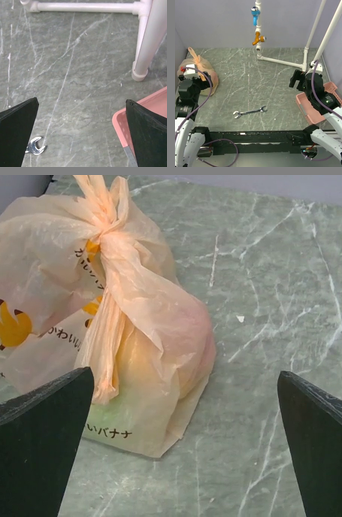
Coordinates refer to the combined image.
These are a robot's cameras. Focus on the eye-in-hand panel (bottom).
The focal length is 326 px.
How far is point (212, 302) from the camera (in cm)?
46.1
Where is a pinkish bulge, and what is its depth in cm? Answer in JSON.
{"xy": [192, 325], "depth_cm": 30.5}
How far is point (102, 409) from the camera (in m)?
0.303
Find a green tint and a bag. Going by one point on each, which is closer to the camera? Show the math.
Green tint: at (112, 408), depth ≈ 30.2 cm
Bag: at (82, 307), depth ≈ 35.2 cm
Comparison: 30.2 < 35.2
Closer to the camera: green tint
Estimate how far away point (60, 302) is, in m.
0.346
